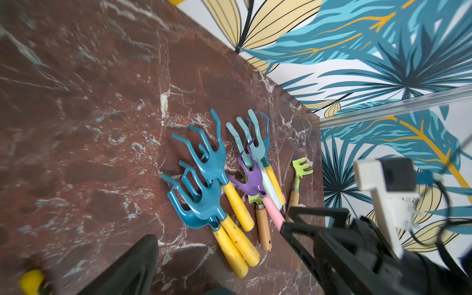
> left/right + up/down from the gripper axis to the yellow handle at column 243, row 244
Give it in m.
Shift 0.014m to the right and 0.179m down.
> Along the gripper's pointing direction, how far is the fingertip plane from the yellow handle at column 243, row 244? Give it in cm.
That'd be 12.0cm.
